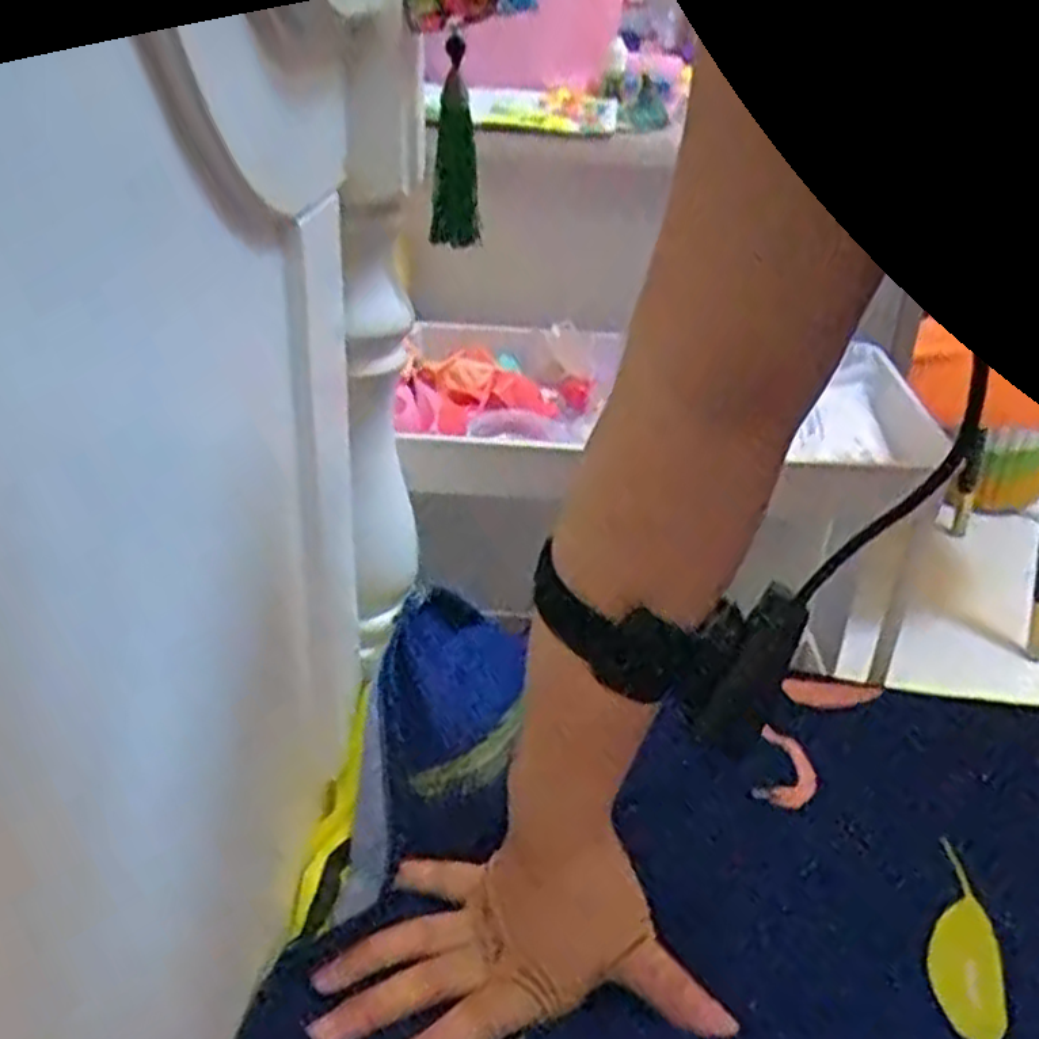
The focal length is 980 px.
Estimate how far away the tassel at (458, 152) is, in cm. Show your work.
Edge pixels: (455, 28), (455, 249)
Real span ~ 10.1 cm
Apparent span = 249 - 28 = 221 px
Depth = focal length * real span / apparent span = 980 * 10.1 / 221 = 44.8 cm
